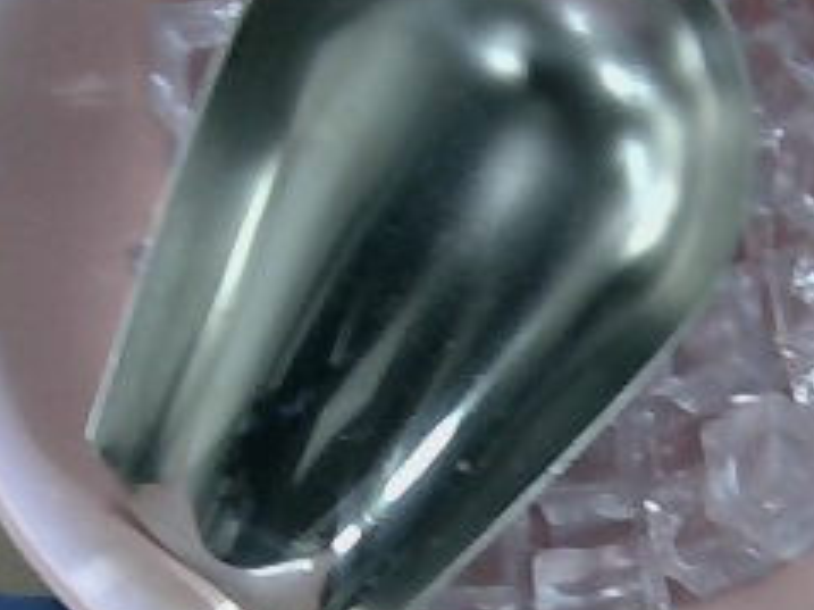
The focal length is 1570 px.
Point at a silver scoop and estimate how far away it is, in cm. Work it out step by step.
Position in the image: (454, 206)
Endpoints: (230, 51), (727, 258)
Span in the image = √((727 - 230)² + (258 - 51)²) = 538 px
True span ≈ 9.6 cm
Depth = focal length × true span / span in the image = 1570 × 9.6 / 538 = 28.0 cm
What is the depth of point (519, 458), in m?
0.287
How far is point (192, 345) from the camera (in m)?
0.295
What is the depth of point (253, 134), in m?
0.285
